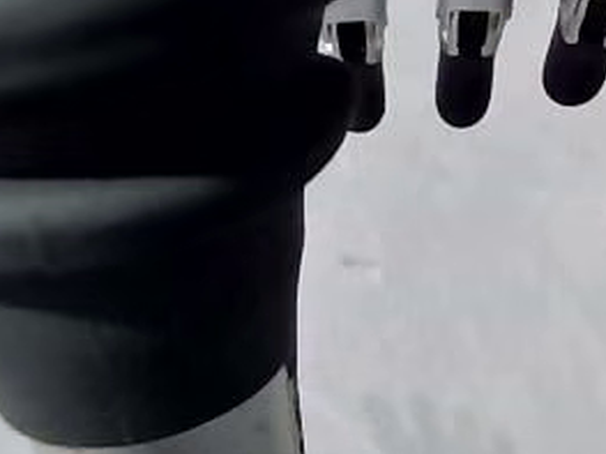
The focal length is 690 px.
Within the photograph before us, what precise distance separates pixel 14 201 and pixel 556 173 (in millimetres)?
519

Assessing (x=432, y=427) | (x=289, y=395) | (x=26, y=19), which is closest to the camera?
(x=26, y=19)

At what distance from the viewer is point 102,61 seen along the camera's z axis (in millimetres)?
42

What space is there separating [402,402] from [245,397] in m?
0.329

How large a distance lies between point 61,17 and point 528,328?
1.479ft

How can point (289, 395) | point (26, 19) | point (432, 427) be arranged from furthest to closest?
1. point (432, 427)
2. point (289, 395)
3. point (26, 19)

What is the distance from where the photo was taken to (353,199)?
38.2 cm

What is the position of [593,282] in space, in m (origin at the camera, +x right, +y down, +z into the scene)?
(0.223, 0.042, 0.516)

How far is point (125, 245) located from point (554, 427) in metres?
0.458

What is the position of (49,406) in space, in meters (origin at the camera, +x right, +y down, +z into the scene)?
(-0.019, 0.013, 0.053)

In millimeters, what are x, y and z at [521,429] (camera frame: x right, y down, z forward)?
(138, 128, 425)

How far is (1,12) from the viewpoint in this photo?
4.1 centimetres

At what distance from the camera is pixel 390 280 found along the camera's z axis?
38.4 cm

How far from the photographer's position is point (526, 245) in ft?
1.548

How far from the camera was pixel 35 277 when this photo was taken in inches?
1.85

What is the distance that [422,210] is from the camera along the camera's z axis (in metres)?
0.414

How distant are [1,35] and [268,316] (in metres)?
0.027

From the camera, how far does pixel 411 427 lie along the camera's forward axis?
1.213 feet

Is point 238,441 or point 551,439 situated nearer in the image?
point 238,441

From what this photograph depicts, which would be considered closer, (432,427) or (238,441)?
(238,441)

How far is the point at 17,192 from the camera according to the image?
0.151 ft

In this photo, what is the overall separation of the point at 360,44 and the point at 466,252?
0.304 m

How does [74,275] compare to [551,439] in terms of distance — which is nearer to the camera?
[74,275]
